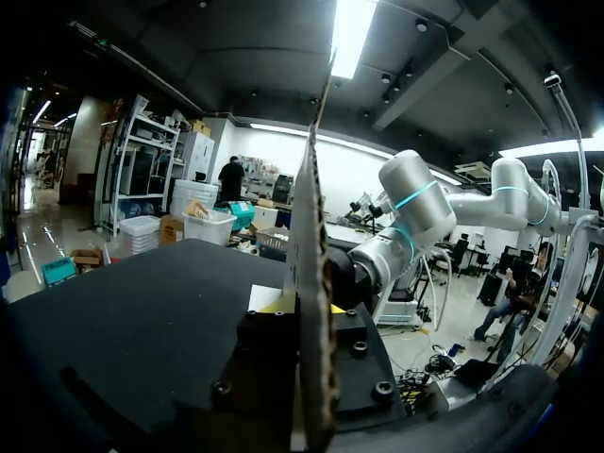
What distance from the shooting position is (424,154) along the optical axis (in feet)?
14.102

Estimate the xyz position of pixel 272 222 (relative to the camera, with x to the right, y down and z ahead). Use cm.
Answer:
(-59.8, 1.1, 376.8)

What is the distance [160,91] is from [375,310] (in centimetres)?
518.6

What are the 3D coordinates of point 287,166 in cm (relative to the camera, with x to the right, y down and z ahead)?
(-41.7, -141.3, 496.5)

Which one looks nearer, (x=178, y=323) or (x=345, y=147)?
(x=178, y=323)

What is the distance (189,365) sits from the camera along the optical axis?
18.8 centimetres

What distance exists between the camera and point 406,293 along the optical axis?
1696mm

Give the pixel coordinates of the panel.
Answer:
[310,282]

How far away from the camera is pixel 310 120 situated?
4.335m

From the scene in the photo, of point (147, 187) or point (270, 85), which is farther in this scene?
point (270, 85)

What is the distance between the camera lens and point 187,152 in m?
3.361

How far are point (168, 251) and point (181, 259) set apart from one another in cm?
7.3

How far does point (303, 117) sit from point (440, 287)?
4.873 m

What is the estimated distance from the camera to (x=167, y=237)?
1.638 m

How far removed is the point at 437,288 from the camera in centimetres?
314.9

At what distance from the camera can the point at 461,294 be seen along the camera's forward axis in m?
2.853

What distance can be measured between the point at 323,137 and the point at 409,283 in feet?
13.535

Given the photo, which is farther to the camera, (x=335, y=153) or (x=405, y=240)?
(x=335, y=153)
